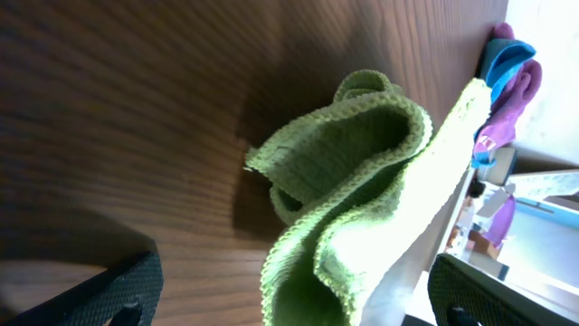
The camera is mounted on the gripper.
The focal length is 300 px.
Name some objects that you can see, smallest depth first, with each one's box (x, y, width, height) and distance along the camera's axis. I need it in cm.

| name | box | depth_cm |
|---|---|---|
| green cloth | [246, 71, 244, 255] | 9.2 |
| blue cloth | [479, 39, 57, 64] | 47.0 |
| purple cloth | [473, 23, 69, 131] | 54.9 |
| purple cloth | [482, 195, 34, 53] | 154.0 |

